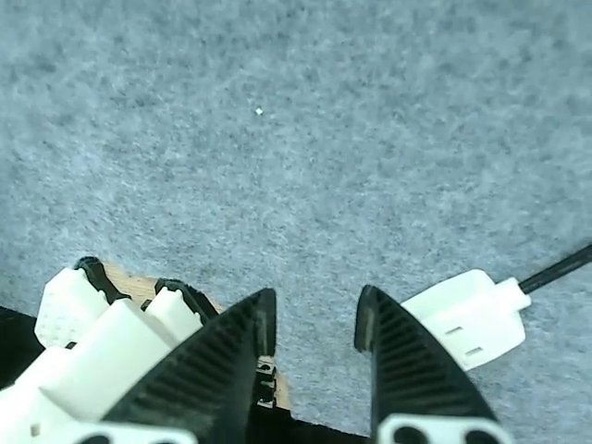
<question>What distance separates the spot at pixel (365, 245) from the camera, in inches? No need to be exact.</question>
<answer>7 inches</answer>
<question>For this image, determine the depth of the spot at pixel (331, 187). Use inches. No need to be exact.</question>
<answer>6 inches</answer>
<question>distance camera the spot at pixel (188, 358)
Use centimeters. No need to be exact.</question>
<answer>10 centimeters</answer>
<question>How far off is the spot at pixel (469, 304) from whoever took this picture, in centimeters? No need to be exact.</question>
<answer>15 centimeters</answer>
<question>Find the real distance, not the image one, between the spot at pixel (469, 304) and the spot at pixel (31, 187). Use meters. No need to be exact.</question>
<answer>0.19 meters</answer>
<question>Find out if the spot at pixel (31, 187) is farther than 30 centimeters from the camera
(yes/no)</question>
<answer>No</answer>
